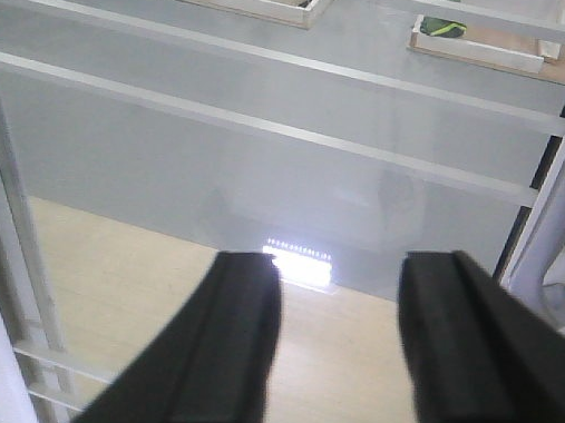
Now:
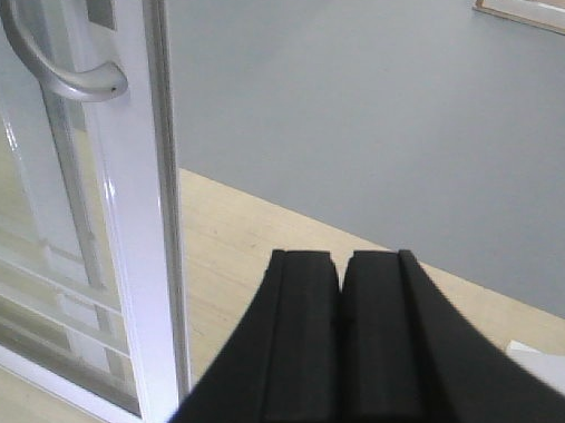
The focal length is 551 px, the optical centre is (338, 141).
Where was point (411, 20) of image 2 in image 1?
[350, 63]
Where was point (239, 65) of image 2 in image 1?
[185, 117]
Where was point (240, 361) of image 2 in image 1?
on the gripper
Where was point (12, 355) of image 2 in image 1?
out of view
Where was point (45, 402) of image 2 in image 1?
out of view
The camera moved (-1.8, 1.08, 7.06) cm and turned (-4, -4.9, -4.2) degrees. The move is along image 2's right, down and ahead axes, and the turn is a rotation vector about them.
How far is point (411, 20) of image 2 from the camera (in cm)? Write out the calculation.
Match in image 1: (350, 63)
Lens distortion: small
Corrected for the turn = (350, 63) rotated by (4, 4.9, 4.2) degrees = (405, 26)
Disparity in x = 405 - 411 = -6 px, too small to triangulate
Estimated depth ≈ 236.6 cm
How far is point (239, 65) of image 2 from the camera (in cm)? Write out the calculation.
Match in image 1: (185, 117)
Lens distortion: small
Corrected for the turn = (185, 117) rotated by (4, 4.9, 4.2) degrees = (237, 70)
Disparity in y = 70 - 65 = 5 px, too small to triangulate
Estimated depth ≈ 193.6 cm
